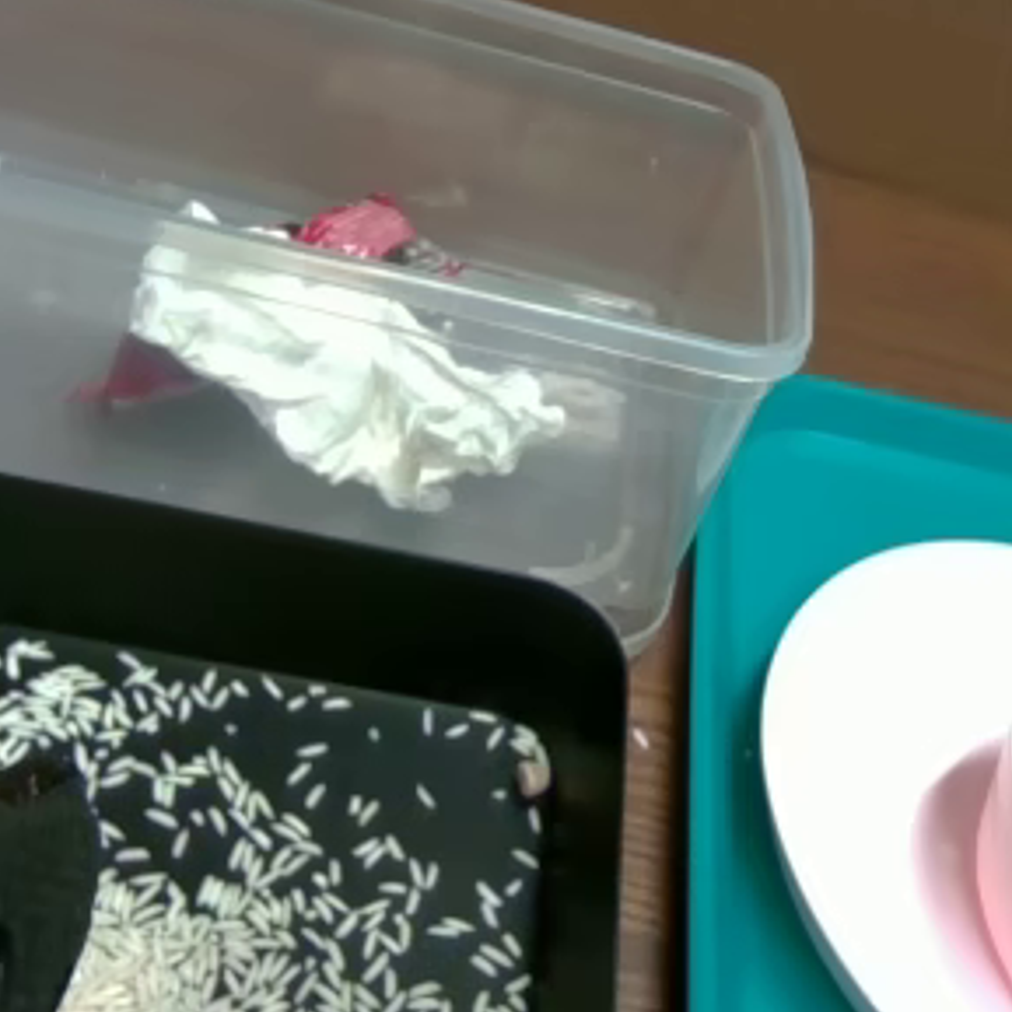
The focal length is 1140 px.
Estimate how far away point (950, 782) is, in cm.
29.6
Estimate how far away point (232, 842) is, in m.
0.242
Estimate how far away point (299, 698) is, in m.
0.273
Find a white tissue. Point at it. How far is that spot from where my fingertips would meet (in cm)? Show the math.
Where the fingertips would meet: at (632, 821), depth ~ 9.5 cm
White tissue: at (397, 418), depth ~ 27.1 cm
Forward = object depth - fingertip depth = 27.1 - 9.5 = 17.6 cm
Right of the fingertips ~ -5.8 cm
Down from the fingertips ~ -3.4 cm
Straight-line distance = sqrt(forward**2 + right**2 + down**2) = sqrt(17.6**2 + (-5.8)**2 + (-3.4)**2) = 18.8 cm
